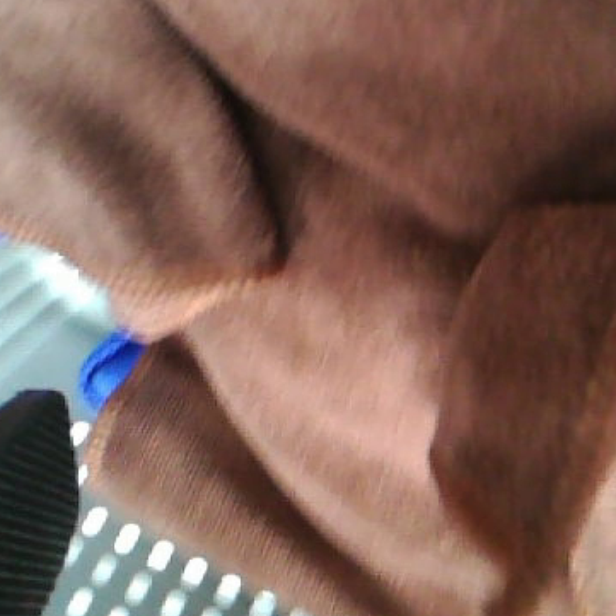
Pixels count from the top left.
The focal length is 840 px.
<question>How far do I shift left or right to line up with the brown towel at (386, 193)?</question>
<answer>0.004 metres right</answer>
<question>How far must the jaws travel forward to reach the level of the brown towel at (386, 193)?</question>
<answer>0.030 metres</answer>
